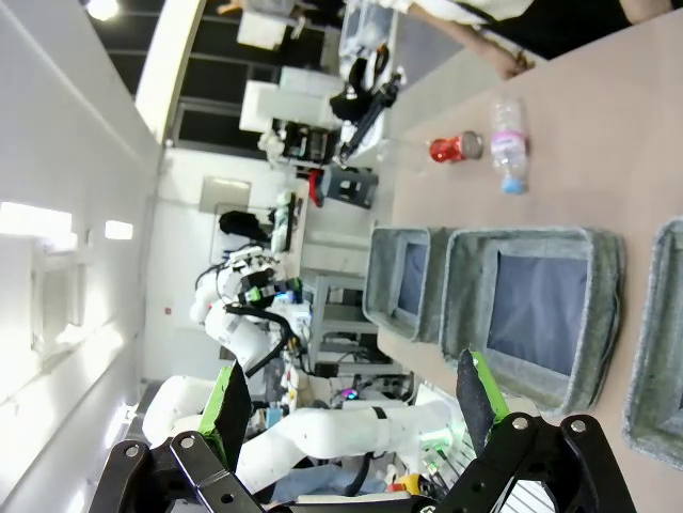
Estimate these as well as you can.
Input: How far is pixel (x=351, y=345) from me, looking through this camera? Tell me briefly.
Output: From where the picture was taken, pixel (x=351, y=345) is about 274.8 cm away.
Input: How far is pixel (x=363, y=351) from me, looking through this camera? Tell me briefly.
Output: From where the picture was taken, pixel (x=363, y=351) is about 265.0 cm away.
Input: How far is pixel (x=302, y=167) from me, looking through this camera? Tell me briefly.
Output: From where the picture was taken, pixel (x=302, y=167) is about 473.9 cm away.
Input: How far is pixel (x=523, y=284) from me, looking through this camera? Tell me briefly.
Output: From where the picture was taken, pixel (x=523, y=284) is about 55.2 cm away.
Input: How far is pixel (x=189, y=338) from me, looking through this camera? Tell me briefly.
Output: From where the picture was taken, pixel (x=189, y=338) is about 547.4 cm away.
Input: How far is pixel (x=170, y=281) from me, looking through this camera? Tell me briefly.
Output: From where the picture was taken, pixel (x=170, y=281) is about 533.9 cm away.
